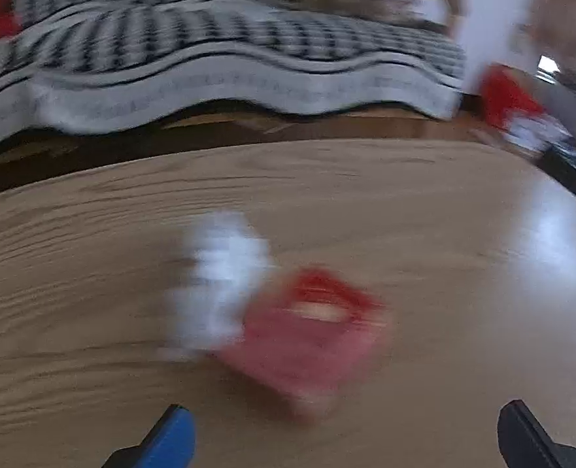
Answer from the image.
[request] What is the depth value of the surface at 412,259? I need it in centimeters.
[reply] 30.5 cm
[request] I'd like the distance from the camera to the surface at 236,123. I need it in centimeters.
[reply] 87.6 cm
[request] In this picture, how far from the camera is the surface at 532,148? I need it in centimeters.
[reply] 184.6 cm
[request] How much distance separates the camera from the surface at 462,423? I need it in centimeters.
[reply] 19.6 cm
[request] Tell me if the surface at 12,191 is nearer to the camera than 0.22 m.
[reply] no
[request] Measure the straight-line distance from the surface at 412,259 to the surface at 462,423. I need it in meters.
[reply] 0.140 m
